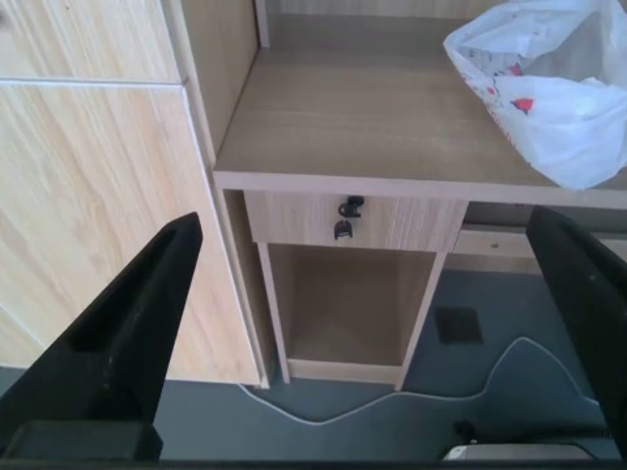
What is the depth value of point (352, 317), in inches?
Roughly 37.0 in.

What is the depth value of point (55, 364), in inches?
Roughly 3.1 in.

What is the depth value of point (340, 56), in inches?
Roughly 25.4 in.

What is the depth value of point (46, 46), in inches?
Roughly 15.4 in.

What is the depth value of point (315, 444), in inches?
Roughly 34.4 in.

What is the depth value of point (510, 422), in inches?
Roughly 35.3 in.

